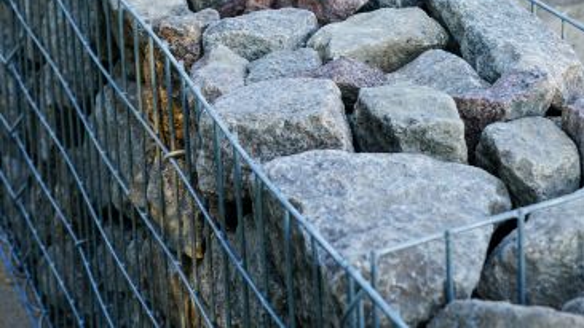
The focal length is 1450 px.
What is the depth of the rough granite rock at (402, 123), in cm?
318.2
